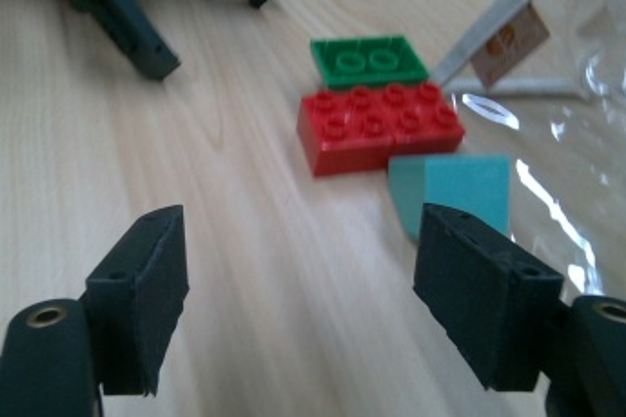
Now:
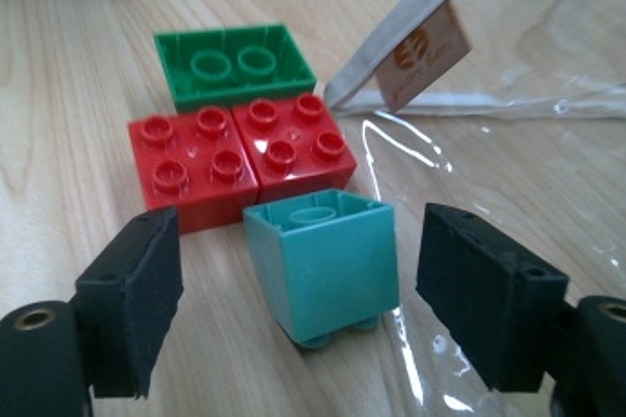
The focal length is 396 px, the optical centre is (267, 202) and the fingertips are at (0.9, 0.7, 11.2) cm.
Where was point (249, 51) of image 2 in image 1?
[378, 53]
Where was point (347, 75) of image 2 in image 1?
[446, 64]
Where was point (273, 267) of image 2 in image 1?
[412, 195]
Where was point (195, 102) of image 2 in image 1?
[343, 85]
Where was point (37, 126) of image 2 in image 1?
[222, 105]
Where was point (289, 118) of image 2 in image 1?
[414, 98]
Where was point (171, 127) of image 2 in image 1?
[332, 100]
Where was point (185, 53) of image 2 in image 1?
[331, 53]
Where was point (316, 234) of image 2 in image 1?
[450, 168]
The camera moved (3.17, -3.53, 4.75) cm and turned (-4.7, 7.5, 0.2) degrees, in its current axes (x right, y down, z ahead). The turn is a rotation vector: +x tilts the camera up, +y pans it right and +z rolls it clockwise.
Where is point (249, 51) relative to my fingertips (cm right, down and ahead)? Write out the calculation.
Same point in image 1: (378, 53)
Lens distortion: small
With the camera's turn undone = (378, 53) rotated by (4.7, -7.5, -0.2) degrees = (326, 19)
Disparity in x = 326 - 249 = 77 px
Pixels from centre = 326 - 267 = 59 px
Depth = (focal length * move right - pixels from centre * move ahead) / disparity = (396 * 3.17 - 59 * 4.75) / 77 = (1255.32 - 280.25) / 77 = 975.07 / 77 = 12.7 cm
Right of the camera = (x - centre x) * depth / focal length = (249 - 267) * 12.7 / 396 = -0.6 cm
Down from the camera = (y - centre y) * depth / focal length = (51 - 202) * 12.7 / 396 = -4.8 cm
From the fingertips = (right, down, depth) - fingertips = (-0.6, -4.8, 12.7) - (0.9, 0.7, 11.2) = (-1.5, -5.5, 1.5) cm
Between the fingers? no
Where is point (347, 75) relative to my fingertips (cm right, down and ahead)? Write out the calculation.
Same point in image 1: (446, 64)
Lens distortion: small
With the camera's turn undone = (446, 64) rotated by (4.7, -7.5, -0.2) degrees = (391, 34)
Disparity in x = 391 - 347 = 44 px
Pixels from centre = 391 - 267 = 124 px
Depth = (focal length * move right - pixels from centre * move ahead) / disparity = (396 * 3.17 - 124 * 4.75) / 44 = (1255.32 - 589) / 44 = 666.32 / 44 = 15.1 cm
Right of the camera = (x - centre x) * depth / focal length = (347 - 267) * 15.1 / 396 = 3.1 cm
Down from the camera = (y - centre y) * depth / focal length = (75 - 202) * 15.1 / 396 = -4.8 cm
From the fingertips = (right, down, depth) - fingertips = (3.1, -4.8, 15.1) - (0.9, 0.7, 11.2) = (2.2, -5.5, 3.9) cm
Between the fingers? no
